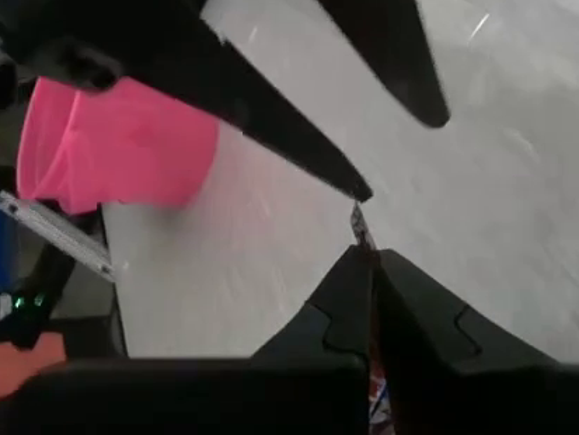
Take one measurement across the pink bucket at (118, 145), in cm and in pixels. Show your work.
Real span ~ 16.7 cm
Edges: (20, 146), (215, 146)
Span in pixels = 215 - 20 = 195 px
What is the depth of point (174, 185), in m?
0.375
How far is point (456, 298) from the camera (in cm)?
7.8
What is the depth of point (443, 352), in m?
0.060
